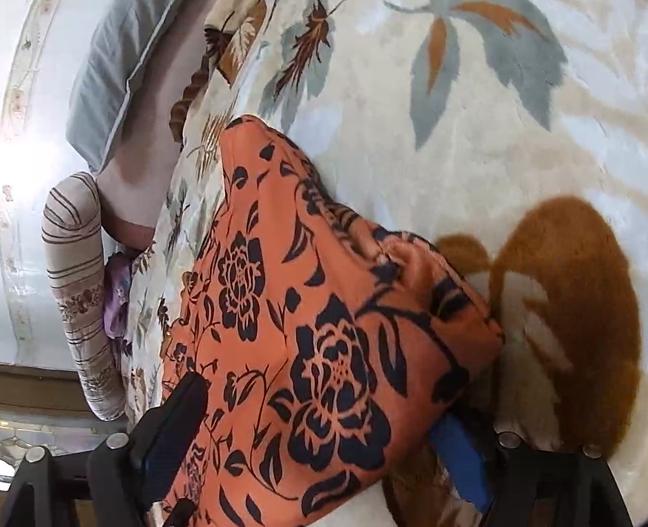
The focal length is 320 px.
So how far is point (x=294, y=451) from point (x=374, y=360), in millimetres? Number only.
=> 66
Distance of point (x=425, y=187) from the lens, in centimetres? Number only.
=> 14.3
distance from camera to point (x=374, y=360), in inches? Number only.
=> 4.2
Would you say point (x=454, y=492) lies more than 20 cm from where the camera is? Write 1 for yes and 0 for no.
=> 0
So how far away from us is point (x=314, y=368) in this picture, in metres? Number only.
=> 0.136
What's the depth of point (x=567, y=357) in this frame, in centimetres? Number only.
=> 8.5
